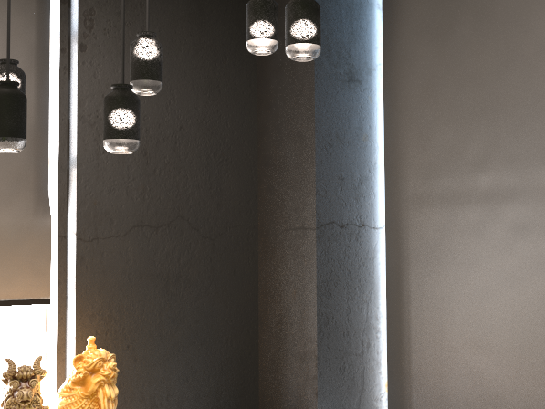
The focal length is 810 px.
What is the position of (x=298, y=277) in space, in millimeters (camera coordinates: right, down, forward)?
(147, 401, 4472)

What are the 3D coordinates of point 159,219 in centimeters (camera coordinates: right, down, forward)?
(-65, 9, 463)

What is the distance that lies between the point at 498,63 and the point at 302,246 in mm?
1446

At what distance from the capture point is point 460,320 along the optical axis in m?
3.93

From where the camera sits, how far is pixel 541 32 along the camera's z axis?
3483 millimetres

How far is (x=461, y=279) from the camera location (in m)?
3.93

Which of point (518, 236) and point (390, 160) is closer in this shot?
point (518, 236)

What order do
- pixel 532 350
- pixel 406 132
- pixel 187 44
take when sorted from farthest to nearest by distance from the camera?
pixel 187 44, pixel 406 132, pixel 532 350

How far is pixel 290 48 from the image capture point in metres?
24.8

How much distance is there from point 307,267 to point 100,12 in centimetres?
183

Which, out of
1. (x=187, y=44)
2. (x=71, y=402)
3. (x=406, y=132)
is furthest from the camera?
(x=187, y=44)

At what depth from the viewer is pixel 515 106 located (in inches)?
142

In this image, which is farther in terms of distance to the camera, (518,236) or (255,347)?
(255,347)

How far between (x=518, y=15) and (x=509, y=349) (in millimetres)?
1500

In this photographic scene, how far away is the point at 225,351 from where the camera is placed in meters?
4.79

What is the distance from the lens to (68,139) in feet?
15.0

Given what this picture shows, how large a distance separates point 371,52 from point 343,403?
6.36ft

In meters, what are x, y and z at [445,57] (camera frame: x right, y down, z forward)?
(0.87, -0.74, 4.05)

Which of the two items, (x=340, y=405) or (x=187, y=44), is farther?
(x=187, y=44)

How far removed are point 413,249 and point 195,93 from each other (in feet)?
5.16

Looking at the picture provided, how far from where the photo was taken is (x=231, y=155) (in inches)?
191

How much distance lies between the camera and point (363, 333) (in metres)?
4.44

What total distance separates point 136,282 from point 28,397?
96 cm
